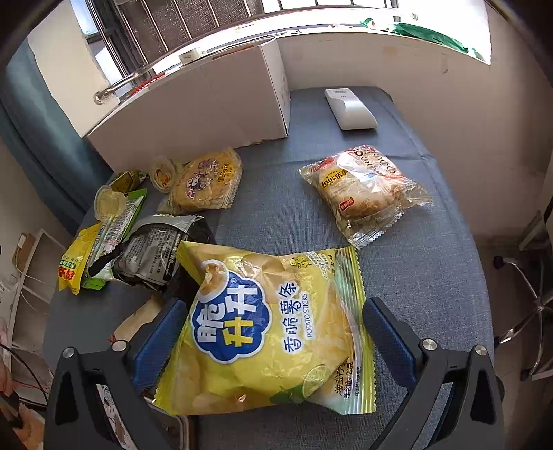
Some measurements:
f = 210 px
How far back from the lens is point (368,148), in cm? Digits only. 17.5
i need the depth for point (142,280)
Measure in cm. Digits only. 12.1
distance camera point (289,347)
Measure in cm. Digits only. 7.6
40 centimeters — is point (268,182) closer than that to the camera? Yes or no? yes
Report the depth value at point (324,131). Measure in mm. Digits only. 230
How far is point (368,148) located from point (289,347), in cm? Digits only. 18.4
